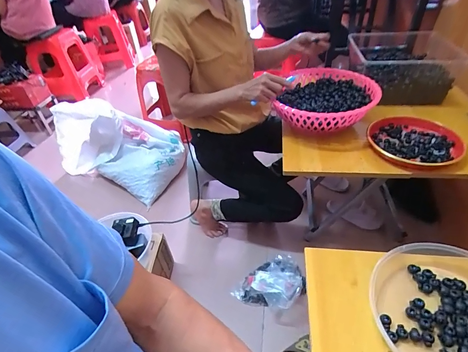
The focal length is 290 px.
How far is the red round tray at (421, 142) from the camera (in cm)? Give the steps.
Edge pixels: (366, 133), (465, 153)
Actual size: about 25.8 cm
Size in the image = sqrt((465 - 366)^2 + (153 - 133)^2) = 101 px
Distance = focal length * actual size / size in the image = 290 * 25.8 / 101 = 74.1 cm
